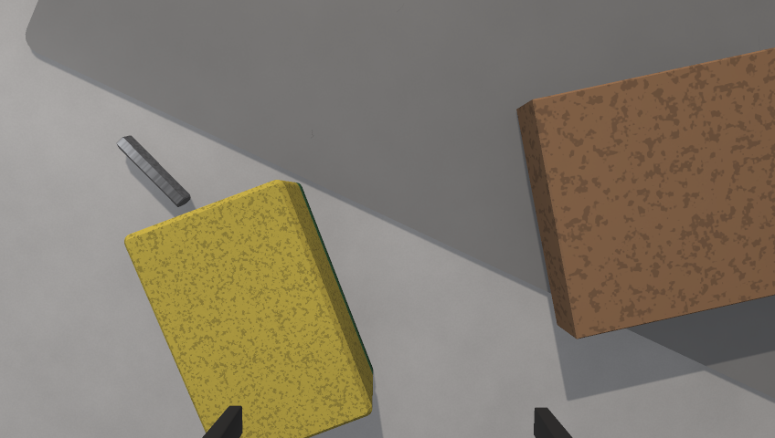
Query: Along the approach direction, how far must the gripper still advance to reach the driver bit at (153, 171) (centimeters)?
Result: ~5.4 centimeters
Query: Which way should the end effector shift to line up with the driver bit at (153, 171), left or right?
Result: left
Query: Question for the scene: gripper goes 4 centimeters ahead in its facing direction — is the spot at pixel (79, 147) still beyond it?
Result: yes
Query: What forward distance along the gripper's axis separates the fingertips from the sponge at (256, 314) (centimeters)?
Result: ~2.4 centimeters
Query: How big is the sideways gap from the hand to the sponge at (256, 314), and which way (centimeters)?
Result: 5.3 centimeters left
